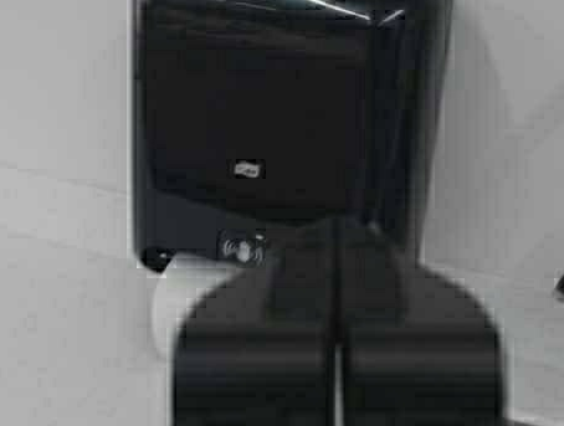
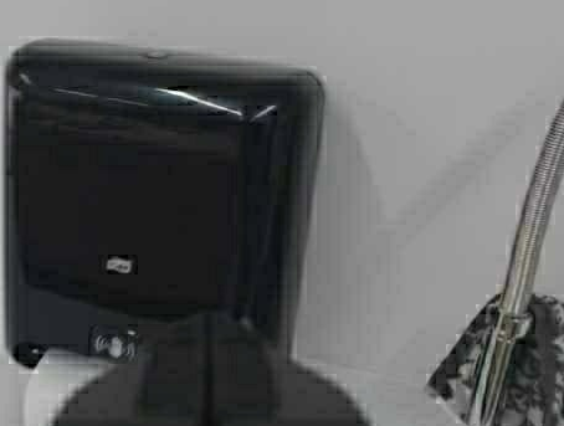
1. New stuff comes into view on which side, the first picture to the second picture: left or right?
Right
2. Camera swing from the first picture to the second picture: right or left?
Right
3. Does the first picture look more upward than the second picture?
No
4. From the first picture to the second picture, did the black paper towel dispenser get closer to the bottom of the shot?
Yes
